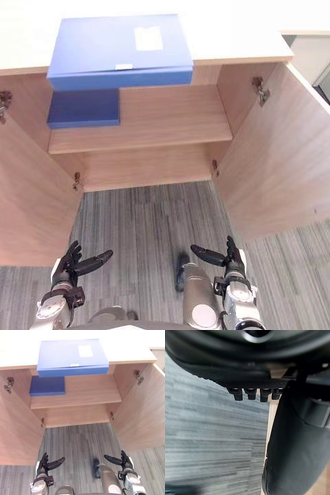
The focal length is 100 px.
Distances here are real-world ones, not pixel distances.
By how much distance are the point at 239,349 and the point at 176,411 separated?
606 mm

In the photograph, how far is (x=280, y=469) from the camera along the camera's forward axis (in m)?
0.058

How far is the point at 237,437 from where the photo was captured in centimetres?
68.2

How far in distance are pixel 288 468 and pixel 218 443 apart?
2.031ft

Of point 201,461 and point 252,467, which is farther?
point 252,467

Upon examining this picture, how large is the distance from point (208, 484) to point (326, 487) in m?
0.581

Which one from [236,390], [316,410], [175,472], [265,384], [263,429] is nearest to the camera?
[316,410]

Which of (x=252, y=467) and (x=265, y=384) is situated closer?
(x=265, y=384)

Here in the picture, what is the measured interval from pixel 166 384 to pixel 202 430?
0.277 meters

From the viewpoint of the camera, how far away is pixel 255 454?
2.405 feet

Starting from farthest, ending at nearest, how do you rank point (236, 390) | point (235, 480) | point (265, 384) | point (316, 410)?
point (235, 480) > point (236, 390) > point (265, 384) > point (316, 410)

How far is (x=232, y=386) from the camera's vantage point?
3.26 inches

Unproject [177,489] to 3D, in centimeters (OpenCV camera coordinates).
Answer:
(-33.6, 37.0, 51.2)

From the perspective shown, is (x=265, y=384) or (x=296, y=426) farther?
(x=265, y=384)

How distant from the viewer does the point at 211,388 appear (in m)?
0.631

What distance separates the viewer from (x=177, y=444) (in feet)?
1.749

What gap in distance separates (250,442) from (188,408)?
1.407ft

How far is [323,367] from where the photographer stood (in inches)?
1.78

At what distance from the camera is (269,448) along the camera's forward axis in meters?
0.069

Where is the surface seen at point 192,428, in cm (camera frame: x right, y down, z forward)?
(-28.4, 8.6, 56.7)

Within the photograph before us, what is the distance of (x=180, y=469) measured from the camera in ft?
1.726

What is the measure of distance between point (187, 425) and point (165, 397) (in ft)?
0.523

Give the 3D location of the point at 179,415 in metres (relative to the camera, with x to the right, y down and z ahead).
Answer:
(-0.333, 0.015, 0.547)
